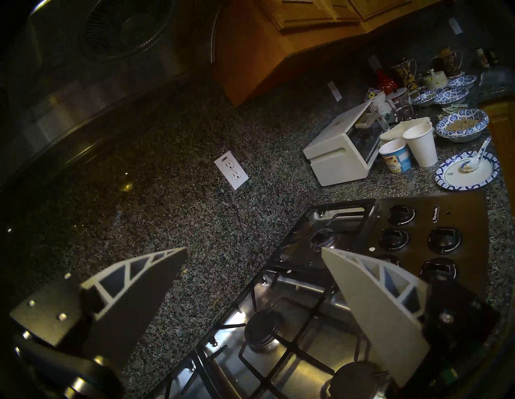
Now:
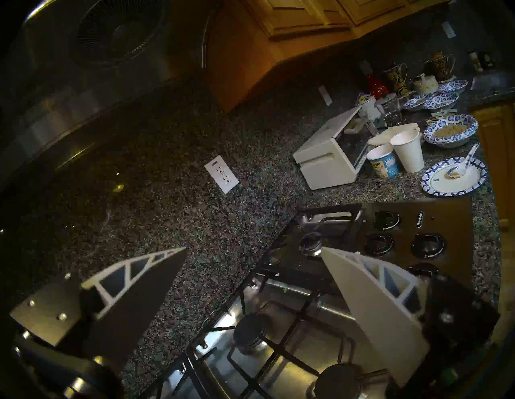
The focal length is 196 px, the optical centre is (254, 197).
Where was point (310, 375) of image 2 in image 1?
[324, 373]
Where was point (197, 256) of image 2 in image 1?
[207, 252]
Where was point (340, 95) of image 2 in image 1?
[348, 91]
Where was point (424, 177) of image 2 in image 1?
[438, 171]
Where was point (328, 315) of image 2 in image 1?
[342, 312]
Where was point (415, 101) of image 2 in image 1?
[426, 97]
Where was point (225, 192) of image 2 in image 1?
[234, 188]
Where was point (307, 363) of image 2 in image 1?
[322, 362]
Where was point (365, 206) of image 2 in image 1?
[378, 201]
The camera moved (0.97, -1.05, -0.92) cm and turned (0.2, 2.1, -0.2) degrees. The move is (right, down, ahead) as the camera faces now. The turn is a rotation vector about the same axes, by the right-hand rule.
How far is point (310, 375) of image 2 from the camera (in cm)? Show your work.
In image 1: (324, 373)
Lens distortion: too large to triangulate
Estimated depth ≈ 27.0 cm
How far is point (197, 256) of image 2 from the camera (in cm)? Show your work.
In image 1: (207, 252)
Lens distortion: small
Without the rotation = (207, 252) rotated by (-0.2, -2.1, 0.2) degrees = (199, 253)
Disparity in y = 253 - 256 = -3 px, too small to triangulate
Estimated depth ≈ 56.0 cm
